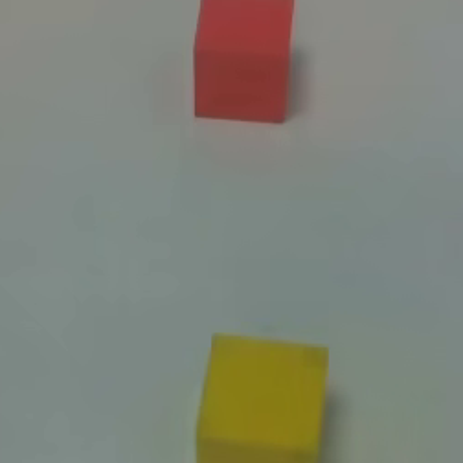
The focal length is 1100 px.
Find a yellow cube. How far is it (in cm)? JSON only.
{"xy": [263, 416], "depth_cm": 36.1}
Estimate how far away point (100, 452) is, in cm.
39.7
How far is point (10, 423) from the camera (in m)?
0.405
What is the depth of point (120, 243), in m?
0.455
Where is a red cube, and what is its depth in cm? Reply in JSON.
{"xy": [245, 50], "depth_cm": 46.6}
